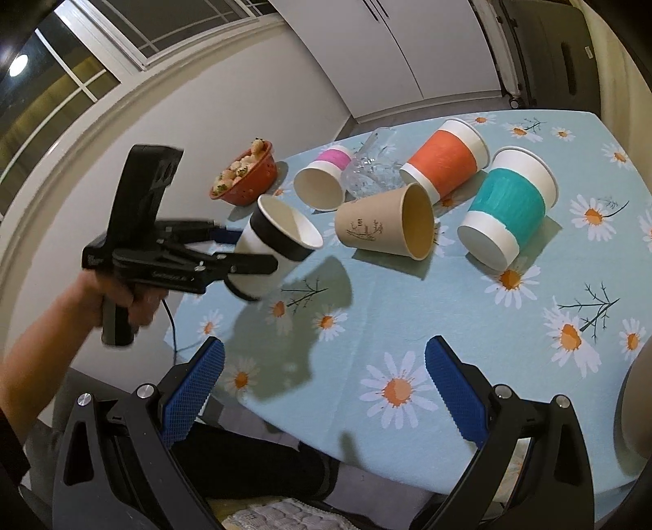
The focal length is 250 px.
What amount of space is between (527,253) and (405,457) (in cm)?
19.9

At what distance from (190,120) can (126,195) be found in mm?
794

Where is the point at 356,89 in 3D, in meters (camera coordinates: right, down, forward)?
(0.212, -1.142, 1.258)

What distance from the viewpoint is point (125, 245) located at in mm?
150

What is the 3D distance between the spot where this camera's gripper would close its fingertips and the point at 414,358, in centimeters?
9.8

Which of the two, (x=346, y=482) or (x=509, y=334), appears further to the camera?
(x=346, y=482)

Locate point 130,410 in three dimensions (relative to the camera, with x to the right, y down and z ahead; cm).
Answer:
(-6.2, 4.5, 5.3)

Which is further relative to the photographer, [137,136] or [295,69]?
[295,69]

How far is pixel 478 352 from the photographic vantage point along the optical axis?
0.518 feet

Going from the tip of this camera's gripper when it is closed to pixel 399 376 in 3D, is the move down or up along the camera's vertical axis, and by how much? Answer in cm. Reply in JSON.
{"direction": "down", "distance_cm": 4.9}

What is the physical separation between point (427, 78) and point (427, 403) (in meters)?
1.574

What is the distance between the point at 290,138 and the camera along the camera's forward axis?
42.94 inches

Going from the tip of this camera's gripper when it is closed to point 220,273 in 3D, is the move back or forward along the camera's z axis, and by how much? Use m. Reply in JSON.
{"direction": "forward", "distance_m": 0.052}

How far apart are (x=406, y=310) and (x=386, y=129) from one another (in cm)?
21.7

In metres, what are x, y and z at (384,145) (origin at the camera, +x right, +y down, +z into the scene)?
(0.072, -0.147, 0.261)

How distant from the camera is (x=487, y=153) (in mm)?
204

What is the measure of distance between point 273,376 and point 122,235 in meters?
0.202

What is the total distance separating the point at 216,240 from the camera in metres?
0.254

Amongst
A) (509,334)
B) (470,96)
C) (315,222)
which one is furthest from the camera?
(470,96)

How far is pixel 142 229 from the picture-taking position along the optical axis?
0.535ft

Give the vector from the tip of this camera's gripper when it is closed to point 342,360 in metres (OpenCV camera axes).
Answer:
(0.016, 0.046, 0.091)

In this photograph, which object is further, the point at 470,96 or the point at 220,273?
the point at 470,96

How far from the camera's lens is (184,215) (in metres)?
0.717

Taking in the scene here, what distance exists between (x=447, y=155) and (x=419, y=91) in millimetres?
1394

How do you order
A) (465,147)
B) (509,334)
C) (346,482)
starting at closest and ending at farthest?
(509,334) < (465,147) < (346,482)

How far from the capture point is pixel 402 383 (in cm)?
17.9

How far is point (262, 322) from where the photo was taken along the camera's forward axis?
30.4cm
